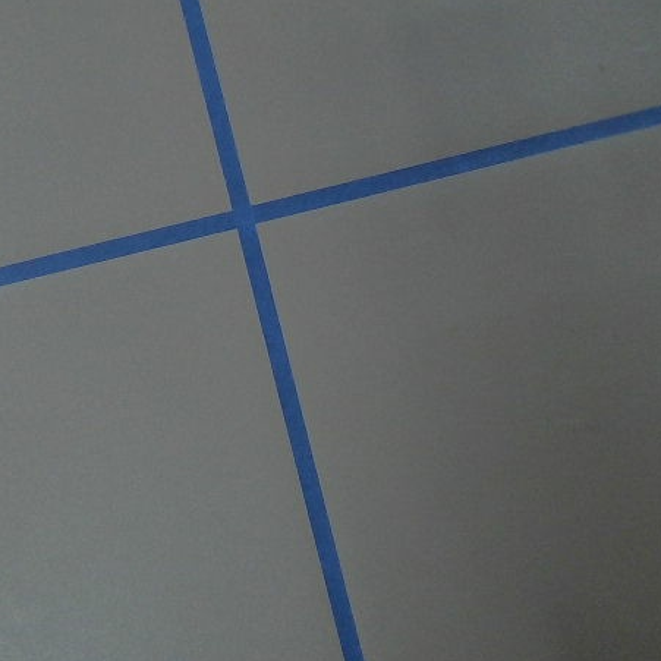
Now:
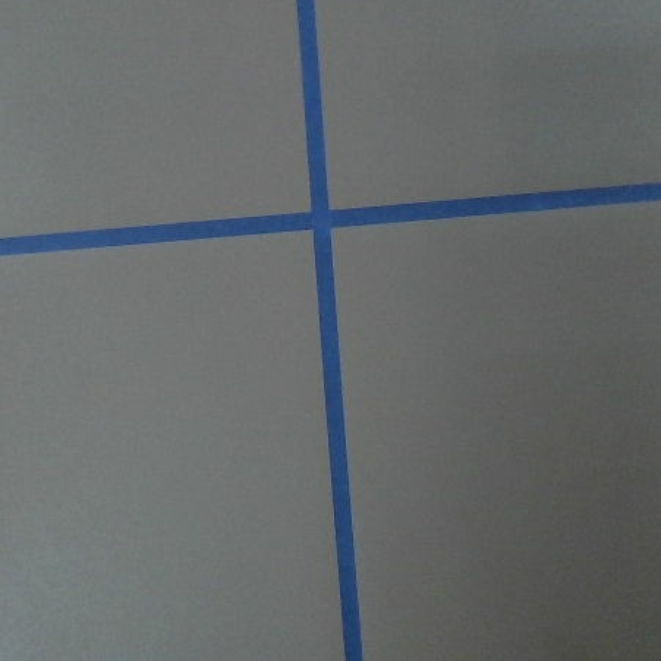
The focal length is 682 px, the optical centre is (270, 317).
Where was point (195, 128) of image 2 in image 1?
[99, 143]
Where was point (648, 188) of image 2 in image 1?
[572, 131]
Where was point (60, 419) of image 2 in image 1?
[5, 470]
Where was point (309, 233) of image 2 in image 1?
[234, 233]
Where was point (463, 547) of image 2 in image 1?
[449, 534]
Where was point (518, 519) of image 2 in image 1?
[500, 495]
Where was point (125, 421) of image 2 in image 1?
[73, 460]
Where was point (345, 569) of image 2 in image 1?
[329, 578]
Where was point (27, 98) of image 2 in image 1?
out of view
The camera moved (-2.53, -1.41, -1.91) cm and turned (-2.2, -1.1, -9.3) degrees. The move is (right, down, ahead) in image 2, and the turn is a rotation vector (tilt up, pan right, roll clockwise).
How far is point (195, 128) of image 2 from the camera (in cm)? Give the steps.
Match in image 1: (99, 143)
Lens distortion: small
Corrected for the turn = (99, 143) rotated by (2.2, 1.1, 9.3) degrees = (144, 91)
Disparity in x = 144 - 195 = -51 px
Pixels from centre = 144 - 270 = -126 px
Depth = (focal length * move right - pixels from centre * move ahead) / disparity = (682 * (-2.53) - (-126) * (-1.91)) / (-51) = (-1725.46 - 240.66) / (-51) = -1966.12 / (-51) = 38.6 cm
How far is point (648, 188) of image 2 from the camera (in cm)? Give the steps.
Match in image 1: (572, 131)
Lens distortion: small
Corrected for the turn = (572, 131) rotated by (2.2, 1.1, 9.3) degrees = (620, 154)
Disparity in y = 154 - 188 = -34 px
Pixels from centre = 154 - 317 = -163 px
Depth = (focal length * move down - pixels from centre * move ahead) / disparity = (682 * (-1.41) - (-163) * (-1.91)) / (-34) = (-961.62 - 311.33) / (-34) = -1272.95 / (-34) = 37.4 cm
